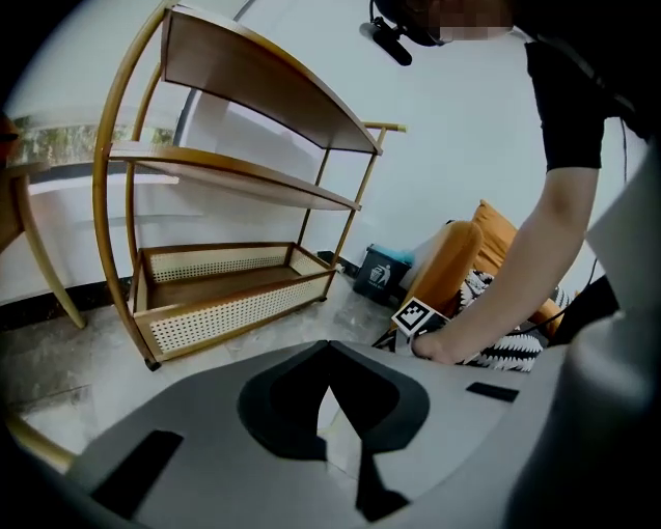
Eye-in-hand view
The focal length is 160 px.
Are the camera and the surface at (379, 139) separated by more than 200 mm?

Yes

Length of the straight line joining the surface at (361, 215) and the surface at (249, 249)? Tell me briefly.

Somewhere around 783 mm.

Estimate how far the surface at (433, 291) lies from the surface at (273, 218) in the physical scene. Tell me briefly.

That's roughly 681 mm.

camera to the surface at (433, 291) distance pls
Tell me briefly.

Roughly 369 mm.

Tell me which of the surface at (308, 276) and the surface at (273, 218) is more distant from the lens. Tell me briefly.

The surface at (273, 218) is the farther one.

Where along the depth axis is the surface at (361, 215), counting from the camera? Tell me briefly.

Roughly 1078 mm from the viewpoint.

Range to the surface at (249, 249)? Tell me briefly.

Estimated at 622 mm.

